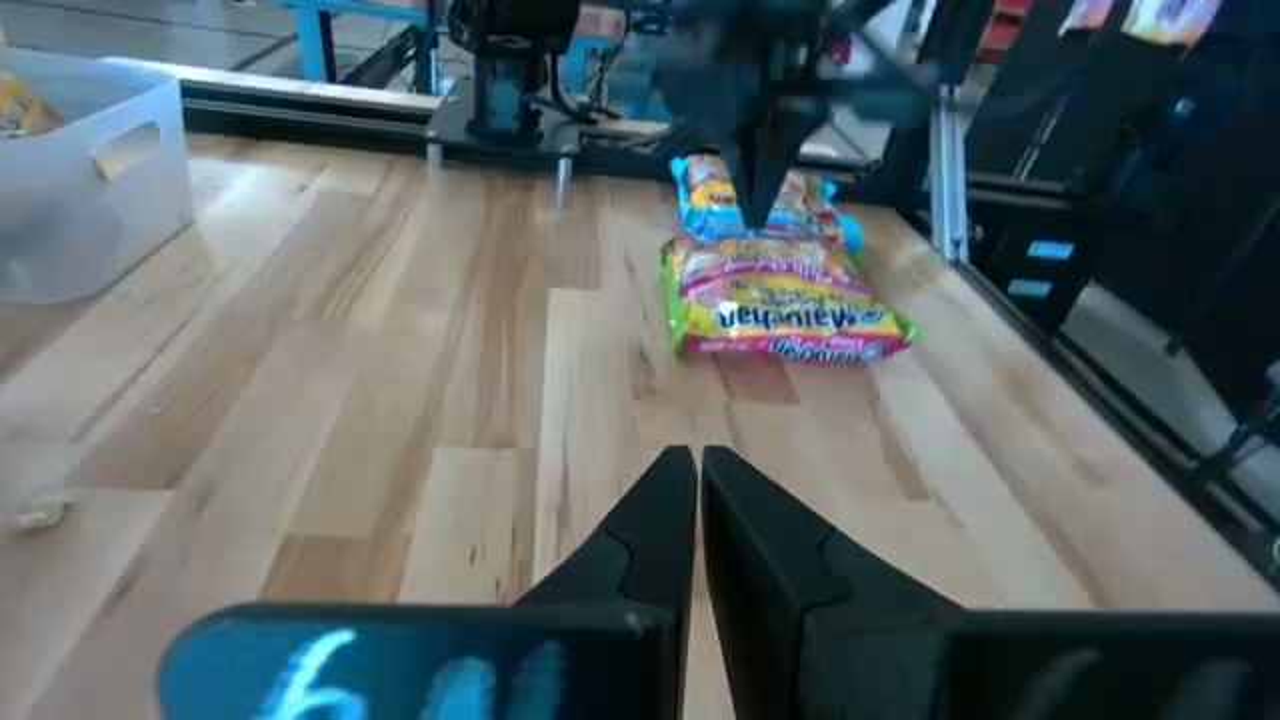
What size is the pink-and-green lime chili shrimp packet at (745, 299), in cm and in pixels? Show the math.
True size ≈ 12.5 cm
Opposite edges: (666, 298), (881, 302)
Size in the image = sqrt((881 - 666)^2 + (302 - 298)^2) = 215 px
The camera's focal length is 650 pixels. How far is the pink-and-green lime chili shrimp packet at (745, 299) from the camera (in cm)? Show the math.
Distance = focal length * true size / size in the image = 650 * 12.5 / 215 = 37.8 cm
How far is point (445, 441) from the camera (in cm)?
27.8
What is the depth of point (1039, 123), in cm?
302.2
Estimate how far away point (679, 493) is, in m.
0.085
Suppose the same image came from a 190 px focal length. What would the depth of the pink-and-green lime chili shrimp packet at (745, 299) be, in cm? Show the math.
Distance = focal length * true size / size in the image = 190 * 12.5 / 215 = 11.0 cm
